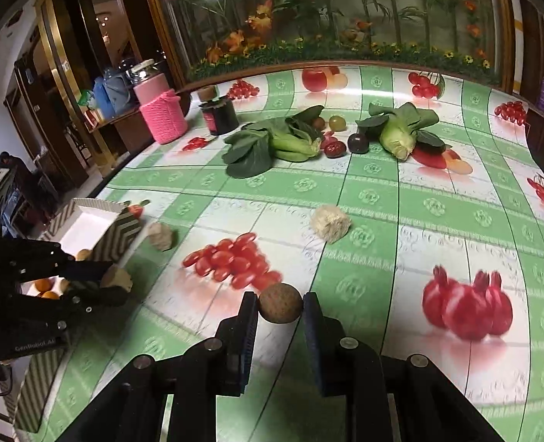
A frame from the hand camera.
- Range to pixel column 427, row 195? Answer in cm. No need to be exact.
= 20
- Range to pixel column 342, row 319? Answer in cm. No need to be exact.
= 14
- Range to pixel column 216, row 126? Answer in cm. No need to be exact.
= 39
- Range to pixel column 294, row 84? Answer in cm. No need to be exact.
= 43
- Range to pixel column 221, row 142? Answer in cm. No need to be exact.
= 38
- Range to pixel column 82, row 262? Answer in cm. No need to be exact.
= 16
